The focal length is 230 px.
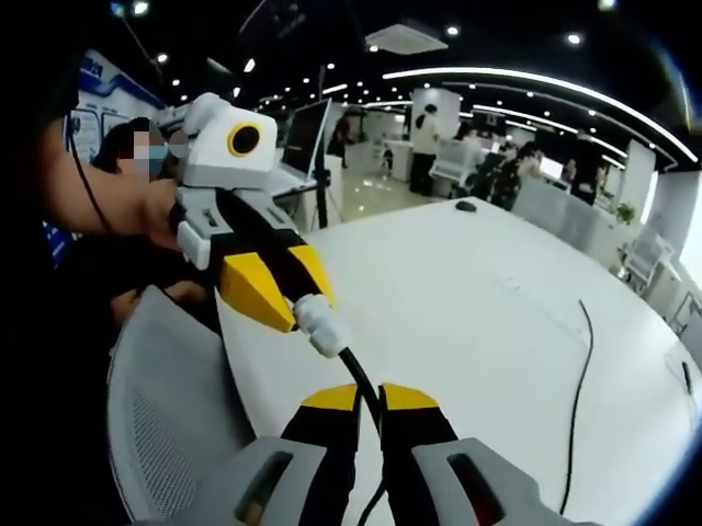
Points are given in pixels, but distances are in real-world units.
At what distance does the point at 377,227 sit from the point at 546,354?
573mm

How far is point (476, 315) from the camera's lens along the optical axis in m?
0.408

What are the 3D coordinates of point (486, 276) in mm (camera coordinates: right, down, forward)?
(306, 11, 511)

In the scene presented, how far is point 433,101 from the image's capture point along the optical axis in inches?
175.09

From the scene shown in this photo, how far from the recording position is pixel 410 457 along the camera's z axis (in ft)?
0.159

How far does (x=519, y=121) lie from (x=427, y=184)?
3.769 metres

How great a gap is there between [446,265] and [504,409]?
368mm

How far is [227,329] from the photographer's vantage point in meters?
0.363

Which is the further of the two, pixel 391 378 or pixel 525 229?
pixel 525 229

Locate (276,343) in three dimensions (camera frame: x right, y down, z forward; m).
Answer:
(-0.137, 0.116, 0.348)

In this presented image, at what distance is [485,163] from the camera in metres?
2.217

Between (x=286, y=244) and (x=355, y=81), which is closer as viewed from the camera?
(x=286, y=244)

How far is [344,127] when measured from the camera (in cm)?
461.0

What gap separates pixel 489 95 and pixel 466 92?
64.3 cm

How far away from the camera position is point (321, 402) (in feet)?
0.266

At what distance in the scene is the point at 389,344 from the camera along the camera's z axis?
355 millimetres

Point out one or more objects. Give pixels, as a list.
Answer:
- cable gland (316, 322)
- black cable (360, 378)
